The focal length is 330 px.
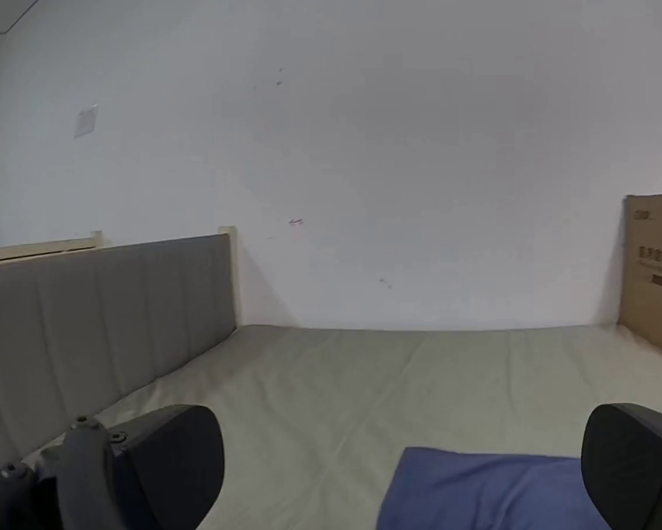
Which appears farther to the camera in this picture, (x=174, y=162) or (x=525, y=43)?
(x=174, y=162)

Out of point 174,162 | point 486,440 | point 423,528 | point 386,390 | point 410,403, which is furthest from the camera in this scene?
point 174,162

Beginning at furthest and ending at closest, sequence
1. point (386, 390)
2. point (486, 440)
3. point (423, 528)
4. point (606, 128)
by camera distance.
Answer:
point (606, 128) > point (386, 390) > point (486, 440) > point (423, 528)

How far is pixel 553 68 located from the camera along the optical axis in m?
0.86

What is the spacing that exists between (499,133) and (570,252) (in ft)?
1.64

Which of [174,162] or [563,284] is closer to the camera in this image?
[563,284]

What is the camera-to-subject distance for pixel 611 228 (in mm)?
898

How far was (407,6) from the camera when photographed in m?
0.98

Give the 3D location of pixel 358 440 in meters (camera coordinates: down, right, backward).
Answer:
(0.321, 0.038, -0.560)

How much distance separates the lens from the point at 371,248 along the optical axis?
116.3 centimetres

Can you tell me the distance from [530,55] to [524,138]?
330 millimetres

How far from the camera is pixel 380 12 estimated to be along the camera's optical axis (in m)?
1.02

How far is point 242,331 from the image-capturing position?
4.020 ft

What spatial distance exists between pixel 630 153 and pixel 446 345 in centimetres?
98.8

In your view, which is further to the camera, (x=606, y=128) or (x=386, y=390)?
(x=606, y=128)

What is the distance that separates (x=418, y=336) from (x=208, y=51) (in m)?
1.48

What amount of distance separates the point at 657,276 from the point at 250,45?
1764 millimetres

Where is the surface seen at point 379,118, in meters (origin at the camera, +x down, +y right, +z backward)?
(-0.516, 0.157, -1.084)

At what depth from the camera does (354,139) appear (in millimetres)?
1123

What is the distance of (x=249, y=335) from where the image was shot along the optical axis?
1.17 metres

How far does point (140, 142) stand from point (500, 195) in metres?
1.61

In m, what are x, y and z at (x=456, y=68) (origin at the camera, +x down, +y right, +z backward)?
(-0.696, 0.415, -0.974)

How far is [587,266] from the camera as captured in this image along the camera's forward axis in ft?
3.11
